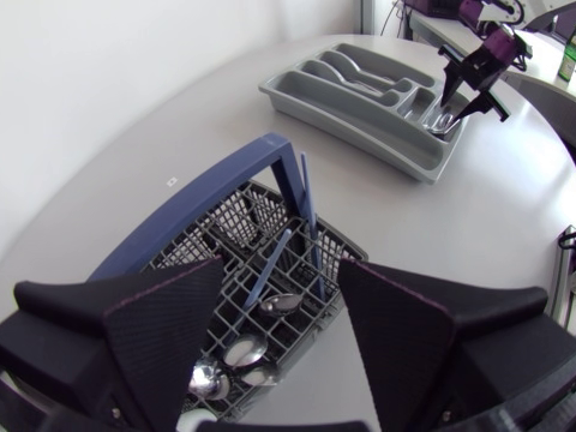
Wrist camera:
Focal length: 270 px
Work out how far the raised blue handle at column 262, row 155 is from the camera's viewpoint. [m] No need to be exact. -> 0.15 metres
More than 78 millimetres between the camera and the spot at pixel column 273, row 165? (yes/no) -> yes
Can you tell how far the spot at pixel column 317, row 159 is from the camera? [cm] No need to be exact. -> 43 centimetres
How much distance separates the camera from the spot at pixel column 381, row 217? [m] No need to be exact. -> 0.36 metres
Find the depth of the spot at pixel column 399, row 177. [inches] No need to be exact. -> 15 inches
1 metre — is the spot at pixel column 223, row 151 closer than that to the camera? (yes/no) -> yes
